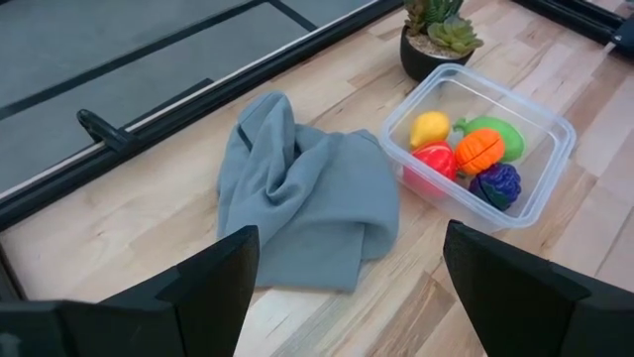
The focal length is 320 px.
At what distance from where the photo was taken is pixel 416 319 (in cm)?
30.0

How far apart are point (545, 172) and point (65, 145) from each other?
167.8 centimetres

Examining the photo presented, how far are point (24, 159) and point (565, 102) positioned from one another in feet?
5.882

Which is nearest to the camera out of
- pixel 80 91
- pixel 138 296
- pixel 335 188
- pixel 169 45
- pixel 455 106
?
pixel 138 296

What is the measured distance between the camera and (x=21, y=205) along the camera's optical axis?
32.0cm

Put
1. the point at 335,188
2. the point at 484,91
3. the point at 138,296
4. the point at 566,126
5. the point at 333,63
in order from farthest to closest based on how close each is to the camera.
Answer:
the point at 333,63 > the point at 484,91 > the point at 566,126 > the point at 335,188 > the point at 138,296

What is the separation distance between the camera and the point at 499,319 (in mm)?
77

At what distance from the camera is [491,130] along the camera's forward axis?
0.346 meters

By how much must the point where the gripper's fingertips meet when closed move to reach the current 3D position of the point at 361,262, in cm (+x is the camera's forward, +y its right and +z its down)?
(21.5, 3.1, 6.2)

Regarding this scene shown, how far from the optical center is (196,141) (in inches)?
15.41

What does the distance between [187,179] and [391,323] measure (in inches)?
10.35

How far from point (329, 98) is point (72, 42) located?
1954 mm

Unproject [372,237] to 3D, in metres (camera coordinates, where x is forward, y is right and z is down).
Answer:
(0.313, 0.051, 0.054)

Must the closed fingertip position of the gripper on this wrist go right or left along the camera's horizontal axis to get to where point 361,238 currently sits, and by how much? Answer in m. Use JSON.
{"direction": "right", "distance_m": 0.029}

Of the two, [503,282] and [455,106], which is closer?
[503,282]

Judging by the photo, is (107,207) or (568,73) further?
(568,73)

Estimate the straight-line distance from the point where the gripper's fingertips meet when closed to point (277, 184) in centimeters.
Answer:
19.1

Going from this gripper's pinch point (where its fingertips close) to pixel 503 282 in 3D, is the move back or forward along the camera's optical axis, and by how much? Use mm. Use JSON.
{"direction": "back", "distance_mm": 34}

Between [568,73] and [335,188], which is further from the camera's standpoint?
[568,73]

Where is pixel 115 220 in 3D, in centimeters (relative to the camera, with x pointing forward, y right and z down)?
(33.3, -21.4, 4.1)

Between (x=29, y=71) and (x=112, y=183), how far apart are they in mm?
1804

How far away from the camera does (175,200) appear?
348 mm

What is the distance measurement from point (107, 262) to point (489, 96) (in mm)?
457

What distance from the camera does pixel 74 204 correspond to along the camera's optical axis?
33.8 cm

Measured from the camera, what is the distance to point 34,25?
1.762 metres

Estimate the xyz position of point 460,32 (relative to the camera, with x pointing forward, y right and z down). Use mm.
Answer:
(414, 182, -194)

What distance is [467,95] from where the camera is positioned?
402 millimetres
